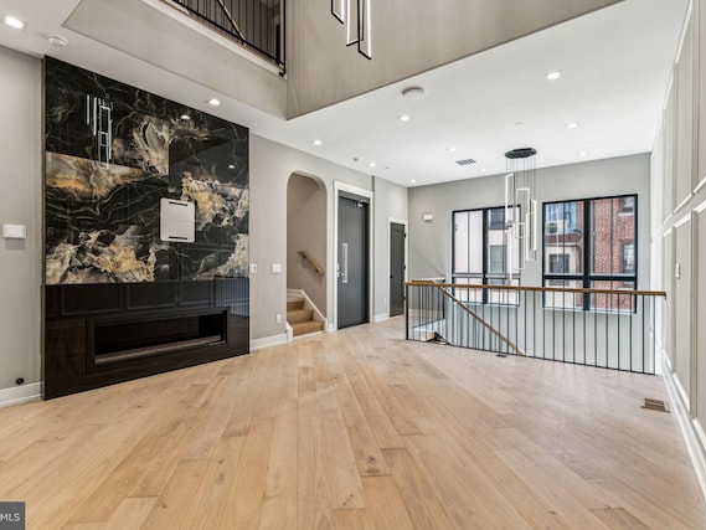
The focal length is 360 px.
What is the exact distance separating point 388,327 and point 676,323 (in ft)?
14.8

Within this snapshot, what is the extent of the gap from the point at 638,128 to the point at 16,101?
7321mm

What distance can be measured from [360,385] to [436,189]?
20.5ft

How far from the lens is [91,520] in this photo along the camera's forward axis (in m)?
1.66

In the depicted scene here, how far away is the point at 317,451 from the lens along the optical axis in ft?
7.76

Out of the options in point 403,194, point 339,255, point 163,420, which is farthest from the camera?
point 403,194

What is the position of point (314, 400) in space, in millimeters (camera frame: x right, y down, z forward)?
(-356, 1228, 3301)

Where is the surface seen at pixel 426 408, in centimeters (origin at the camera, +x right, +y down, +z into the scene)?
(61, 122, 312)

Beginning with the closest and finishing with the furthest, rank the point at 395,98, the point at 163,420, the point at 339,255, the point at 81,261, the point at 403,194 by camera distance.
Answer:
the point at 163,420
the point at 81,261
the point at 395,98
the point at 339,255
the point at 403,194

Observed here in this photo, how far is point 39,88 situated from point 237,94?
6.07ft

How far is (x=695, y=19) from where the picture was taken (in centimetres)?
251

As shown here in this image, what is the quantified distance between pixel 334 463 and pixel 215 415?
1.24m

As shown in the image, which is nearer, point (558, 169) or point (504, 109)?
point (504, 109)

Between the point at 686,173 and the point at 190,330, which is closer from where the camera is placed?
the point at 686,173

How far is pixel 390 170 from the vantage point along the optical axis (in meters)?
7.53

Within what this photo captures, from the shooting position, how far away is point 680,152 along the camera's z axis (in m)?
3.16

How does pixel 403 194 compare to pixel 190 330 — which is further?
pixel 403 194

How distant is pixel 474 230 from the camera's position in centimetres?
848

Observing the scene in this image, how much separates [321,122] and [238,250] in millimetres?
2062

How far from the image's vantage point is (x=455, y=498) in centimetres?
192

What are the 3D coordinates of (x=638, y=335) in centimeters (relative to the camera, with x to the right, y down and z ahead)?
(508, 126, 677)

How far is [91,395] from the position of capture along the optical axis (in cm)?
334

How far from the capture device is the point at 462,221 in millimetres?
8615
